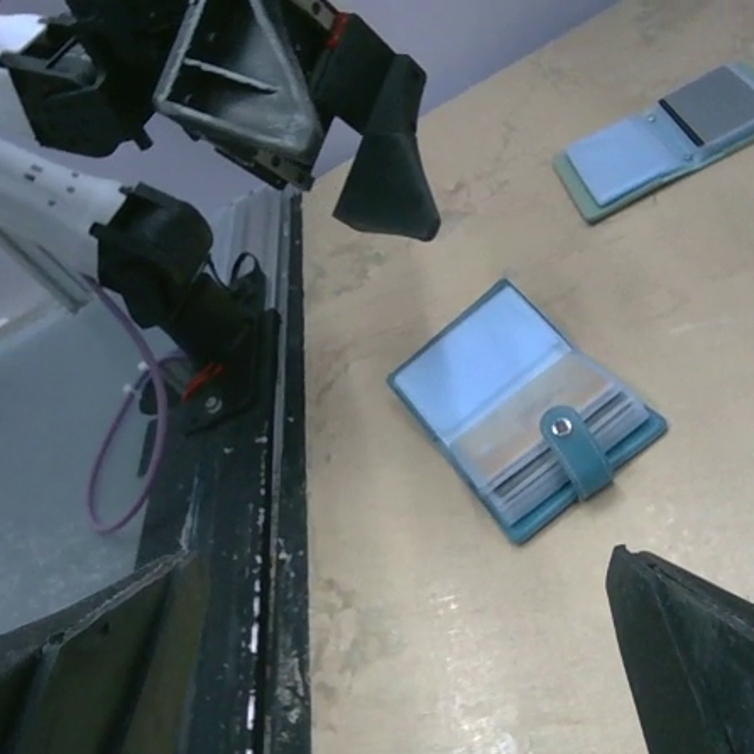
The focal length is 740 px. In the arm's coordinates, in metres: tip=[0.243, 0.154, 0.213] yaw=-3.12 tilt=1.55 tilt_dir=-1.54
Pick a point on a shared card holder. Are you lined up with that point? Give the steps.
Shared card holder: pixel (536, 423)
Going straight down, the gripper lands: below the picture
Gap right in the picture ≈ -0.008 m
Gap up in the picture ≈ 0.210 m
Picture right, in the arm's axes = (cos(yaw), sin(yaw)) = (cos(-3.12), sin(-3.12)) = (-1.000, -0.022)
Picture up, in the arm's axes = (-sin(yaw), cos(yaw)) = (0.022, -1.000)
Move = gap right × picture right + gap up × picture up = -0.008 × (-1.000, -0.022) + 0.210 × (0.022, -1.000) = (0.013, -0.210) m
New position = tip + move = (0.243, 0.154) + (0.013, -0.210) = (0.256, -0.056) m
Distance to move = √(0.013² + (-0.210)²) = 0.210 m
Lined up (within 0.02 m)? 0.210 ≥ 0.02, so no
